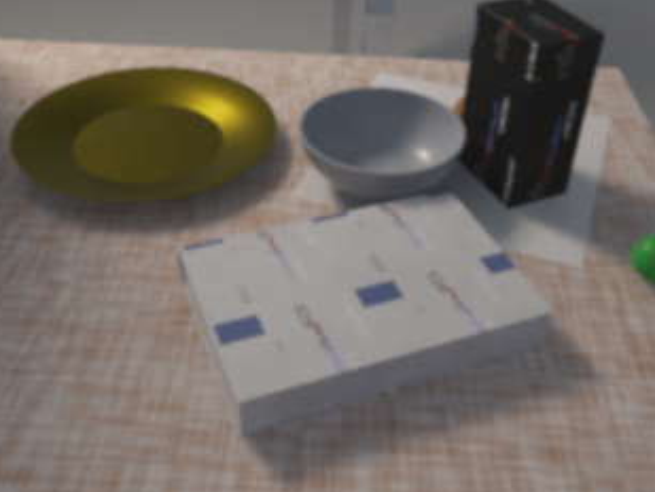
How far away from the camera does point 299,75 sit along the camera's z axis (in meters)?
0.945

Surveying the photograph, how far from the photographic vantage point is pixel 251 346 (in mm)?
563

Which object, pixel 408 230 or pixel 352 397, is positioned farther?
pixel 408 230

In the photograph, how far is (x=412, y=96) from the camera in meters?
0.806

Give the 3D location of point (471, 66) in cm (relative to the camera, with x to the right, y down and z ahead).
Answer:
(13.4, -16.6, 74.3)

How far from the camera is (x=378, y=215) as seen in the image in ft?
2.234

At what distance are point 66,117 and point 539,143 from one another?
47.3 cm

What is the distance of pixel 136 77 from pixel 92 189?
20.9cm

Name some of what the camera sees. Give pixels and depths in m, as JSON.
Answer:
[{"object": "bowl", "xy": [380, 141], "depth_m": 0.819}, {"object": "book", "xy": [355, 306], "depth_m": 0.595}, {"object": "plate", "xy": [143, 134], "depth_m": 0.827}]

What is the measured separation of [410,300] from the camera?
60.2cm

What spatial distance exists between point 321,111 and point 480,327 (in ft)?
1.013

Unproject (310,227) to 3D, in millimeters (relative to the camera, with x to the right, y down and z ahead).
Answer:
(-14, -15, 666)

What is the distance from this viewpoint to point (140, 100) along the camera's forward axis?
0.876 m

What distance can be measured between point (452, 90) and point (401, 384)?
1.482ft

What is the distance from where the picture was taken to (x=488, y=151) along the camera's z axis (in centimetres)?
75.4

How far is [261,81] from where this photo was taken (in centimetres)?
93.0
